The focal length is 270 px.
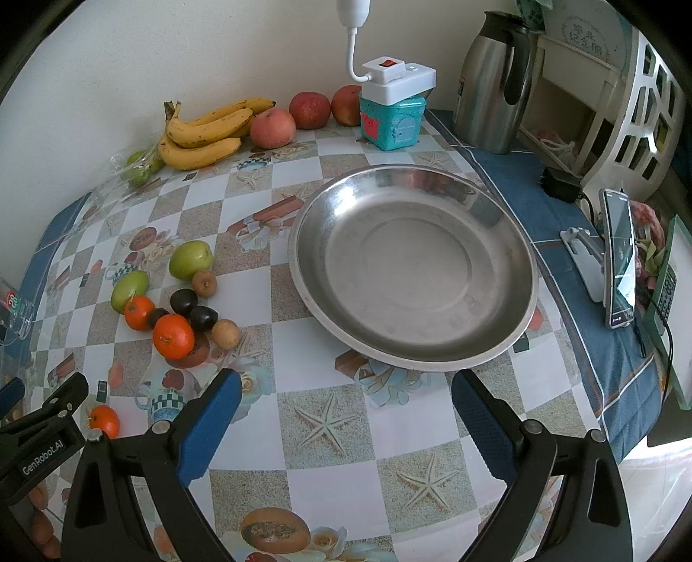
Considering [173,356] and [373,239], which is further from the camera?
[373,239]

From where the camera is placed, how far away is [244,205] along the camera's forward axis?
0.959ft

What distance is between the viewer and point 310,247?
0.235 metres

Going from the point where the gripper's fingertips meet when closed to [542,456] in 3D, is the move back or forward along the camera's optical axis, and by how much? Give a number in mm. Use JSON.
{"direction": "back", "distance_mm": 80}

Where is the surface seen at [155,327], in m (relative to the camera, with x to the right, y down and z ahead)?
(-0.159, 0.025, 0.182)

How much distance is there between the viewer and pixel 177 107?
1.011 ft

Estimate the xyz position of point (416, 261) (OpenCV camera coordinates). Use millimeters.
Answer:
(68, -34, 244)

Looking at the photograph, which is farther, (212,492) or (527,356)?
(527,356)

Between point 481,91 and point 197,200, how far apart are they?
1.539 feet

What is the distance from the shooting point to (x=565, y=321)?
0.672ft

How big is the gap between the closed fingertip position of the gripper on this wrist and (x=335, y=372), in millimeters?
72

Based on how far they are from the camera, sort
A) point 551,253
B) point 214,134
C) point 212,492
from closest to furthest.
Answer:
point 212,492, point 551,253, point 214,134

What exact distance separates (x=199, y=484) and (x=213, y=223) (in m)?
0.275

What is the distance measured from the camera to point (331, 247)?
0.837 ft

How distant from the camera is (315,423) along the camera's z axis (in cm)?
17.8

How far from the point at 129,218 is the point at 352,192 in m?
0.353

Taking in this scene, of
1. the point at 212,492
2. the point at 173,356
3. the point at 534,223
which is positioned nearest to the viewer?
the point at 212,492

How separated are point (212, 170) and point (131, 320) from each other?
0.260m

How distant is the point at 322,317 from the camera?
0.606 feet

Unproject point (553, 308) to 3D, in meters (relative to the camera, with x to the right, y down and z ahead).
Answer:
(0.216, 0.011, 0.213)

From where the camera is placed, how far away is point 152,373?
19.5cm

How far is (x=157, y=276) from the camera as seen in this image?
0.818 ft

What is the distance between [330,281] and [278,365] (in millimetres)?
87

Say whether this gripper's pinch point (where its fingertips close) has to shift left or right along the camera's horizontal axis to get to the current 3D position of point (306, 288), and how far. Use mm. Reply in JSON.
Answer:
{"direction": "left", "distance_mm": 30}

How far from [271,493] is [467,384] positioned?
16.0 centimetres

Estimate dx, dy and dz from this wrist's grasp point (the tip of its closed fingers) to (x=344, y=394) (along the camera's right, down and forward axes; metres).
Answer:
(-0.001, 0.036, 0.059)

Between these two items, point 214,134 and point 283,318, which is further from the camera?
point 214,134
